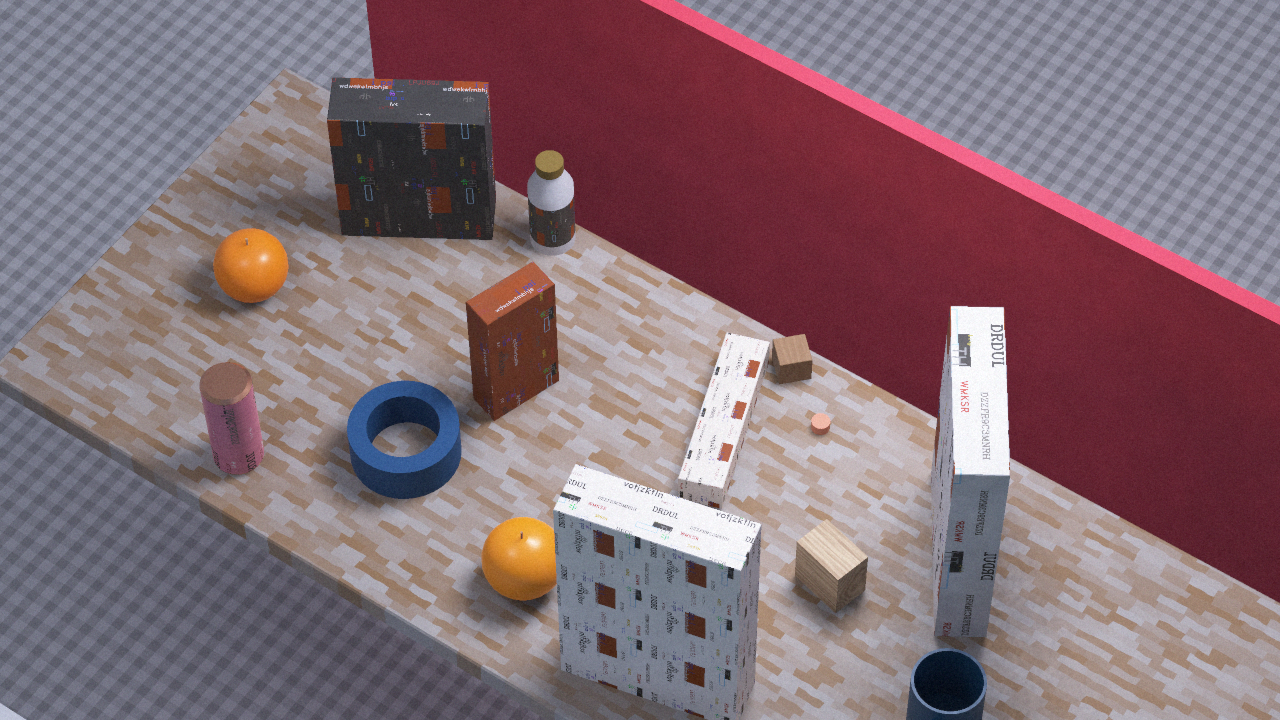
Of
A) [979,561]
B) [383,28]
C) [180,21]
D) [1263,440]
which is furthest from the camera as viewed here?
[180,21]

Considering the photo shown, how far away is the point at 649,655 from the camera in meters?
3.259

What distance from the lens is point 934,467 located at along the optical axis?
342.7cm

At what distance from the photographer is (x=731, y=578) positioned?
10.135 ft

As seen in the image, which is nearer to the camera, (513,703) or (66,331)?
(66,331)

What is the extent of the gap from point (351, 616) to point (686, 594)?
3.704ft

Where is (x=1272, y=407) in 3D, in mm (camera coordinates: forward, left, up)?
(3448, -647, -49)

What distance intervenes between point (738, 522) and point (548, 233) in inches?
24.46

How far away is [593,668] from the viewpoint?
3322mm

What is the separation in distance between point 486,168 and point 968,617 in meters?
0.706

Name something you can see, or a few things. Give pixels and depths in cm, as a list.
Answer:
- bottle (551, 205): 358.2 cm
- cap (820, 424): 350.7 cm

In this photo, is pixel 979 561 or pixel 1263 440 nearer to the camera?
pixel 979 561

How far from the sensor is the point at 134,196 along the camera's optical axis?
4584 millimetres

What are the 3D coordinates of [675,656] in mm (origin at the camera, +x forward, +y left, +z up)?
(3242, -34, -285)

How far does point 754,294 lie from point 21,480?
41.18 inches

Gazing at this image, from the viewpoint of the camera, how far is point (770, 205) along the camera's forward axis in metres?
3.732

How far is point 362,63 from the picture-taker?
15.485ft

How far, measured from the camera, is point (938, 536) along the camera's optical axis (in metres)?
3.338
